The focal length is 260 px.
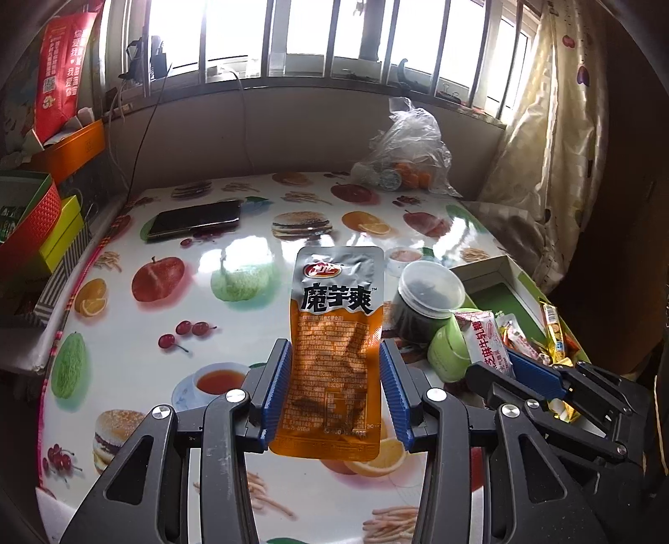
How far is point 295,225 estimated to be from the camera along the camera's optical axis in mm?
389

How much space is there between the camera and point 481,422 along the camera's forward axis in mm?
65

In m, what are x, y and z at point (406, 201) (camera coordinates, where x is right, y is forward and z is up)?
(0.151, 0.491, 0.161)

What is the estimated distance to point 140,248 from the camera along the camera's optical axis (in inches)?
12.61

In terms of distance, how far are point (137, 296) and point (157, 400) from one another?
5.83 inches

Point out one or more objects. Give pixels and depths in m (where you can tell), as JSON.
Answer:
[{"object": "clear plastic bag", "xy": [412, 150]}, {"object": "table", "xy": [259, 259], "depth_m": 0.328}, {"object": "phone", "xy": [195, 219], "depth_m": 0.366}]

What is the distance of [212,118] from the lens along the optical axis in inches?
17.04

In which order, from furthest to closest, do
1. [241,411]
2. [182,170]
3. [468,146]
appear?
[468,146] → [182,170] → [241,411]

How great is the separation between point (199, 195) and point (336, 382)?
0.475 metres

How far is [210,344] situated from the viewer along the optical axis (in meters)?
0.234

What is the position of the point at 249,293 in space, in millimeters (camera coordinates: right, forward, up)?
(-95, 286, -14)

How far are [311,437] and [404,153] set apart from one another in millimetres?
511

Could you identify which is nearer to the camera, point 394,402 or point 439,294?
point 394,402

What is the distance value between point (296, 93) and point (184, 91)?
0.256 m

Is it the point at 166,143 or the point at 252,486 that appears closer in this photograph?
the point at 252,486

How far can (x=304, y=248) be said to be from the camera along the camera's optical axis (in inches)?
6.42

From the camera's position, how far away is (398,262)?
0.351 m

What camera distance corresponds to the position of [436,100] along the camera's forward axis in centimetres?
51.2
